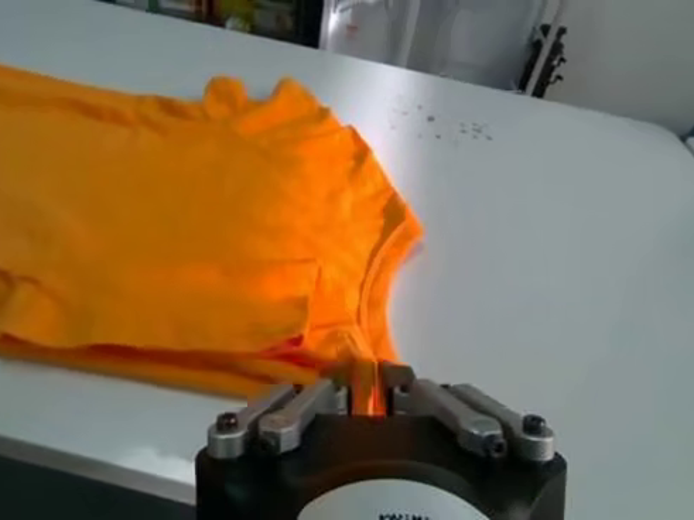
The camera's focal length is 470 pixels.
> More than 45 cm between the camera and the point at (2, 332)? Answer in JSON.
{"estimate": false}
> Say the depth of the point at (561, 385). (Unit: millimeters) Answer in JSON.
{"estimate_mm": 282}
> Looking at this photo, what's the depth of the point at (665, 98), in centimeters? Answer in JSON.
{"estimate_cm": 179.7}
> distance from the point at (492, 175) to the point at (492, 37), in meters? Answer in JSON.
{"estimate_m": 1.535}
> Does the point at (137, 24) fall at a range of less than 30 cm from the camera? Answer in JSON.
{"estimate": false}
